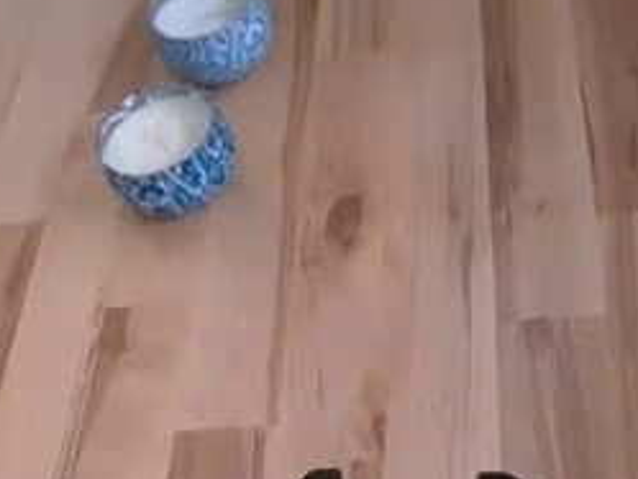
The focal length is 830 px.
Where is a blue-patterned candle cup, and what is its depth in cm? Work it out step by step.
Position in the image: (211, 8)
Opposite edges: (160, 53), (265, 0)
Size in the image = √((265 − 160)² + (53 − 0)²) = 118 px
True size ≈ 6.1 cm
Depth = focal length × true size ÷ size in the image = 830 × 6.1 ÷ 118 = 42.9 cm
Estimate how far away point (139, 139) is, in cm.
38.4
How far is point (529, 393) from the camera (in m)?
0.32
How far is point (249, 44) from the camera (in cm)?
43.0
